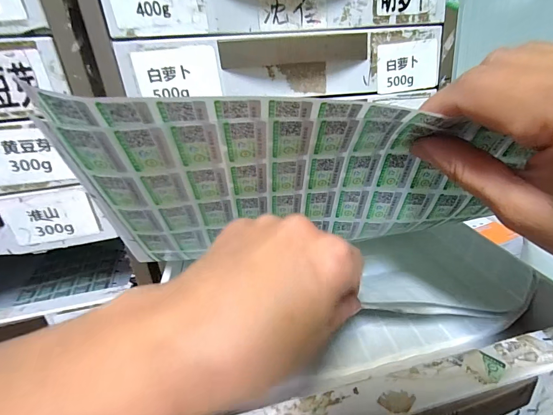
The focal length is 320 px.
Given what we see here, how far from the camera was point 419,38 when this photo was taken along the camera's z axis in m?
0.270

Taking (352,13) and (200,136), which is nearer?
(200,136)

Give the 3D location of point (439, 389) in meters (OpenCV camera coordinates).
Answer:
(0.074, 0.082, 0.137)

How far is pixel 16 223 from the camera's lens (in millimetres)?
278

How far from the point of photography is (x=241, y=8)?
24.9 centimetres

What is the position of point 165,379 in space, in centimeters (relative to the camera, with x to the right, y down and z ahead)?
(-3.4, 5.3, 10.4)

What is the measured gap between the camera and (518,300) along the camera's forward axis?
20.4cm

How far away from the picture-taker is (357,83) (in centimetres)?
28.1

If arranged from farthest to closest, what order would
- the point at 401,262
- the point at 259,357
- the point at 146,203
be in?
1. the point at 401,262
2. the point at 146,203
3. the point at 259,357

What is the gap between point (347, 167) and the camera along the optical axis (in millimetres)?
167

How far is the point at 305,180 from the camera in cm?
17.2

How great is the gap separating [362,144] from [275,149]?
42 millimetres

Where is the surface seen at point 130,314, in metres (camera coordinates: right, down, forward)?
(-0.050, 0.037, 0.118)

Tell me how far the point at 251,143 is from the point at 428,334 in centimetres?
18.1

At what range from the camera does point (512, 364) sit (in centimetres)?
14.2

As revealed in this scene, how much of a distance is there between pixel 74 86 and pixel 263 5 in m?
0.154

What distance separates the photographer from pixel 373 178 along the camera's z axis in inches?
6.90

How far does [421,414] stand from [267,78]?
255 millimetres

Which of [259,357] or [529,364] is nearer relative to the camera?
[259,357]

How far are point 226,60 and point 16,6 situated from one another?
0.439 ft

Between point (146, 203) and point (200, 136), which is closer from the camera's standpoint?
point (200, 136)

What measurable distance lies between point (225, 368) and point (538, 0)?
242.4cm

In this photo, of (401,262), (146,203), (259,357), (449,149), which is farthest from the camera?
(401,262)
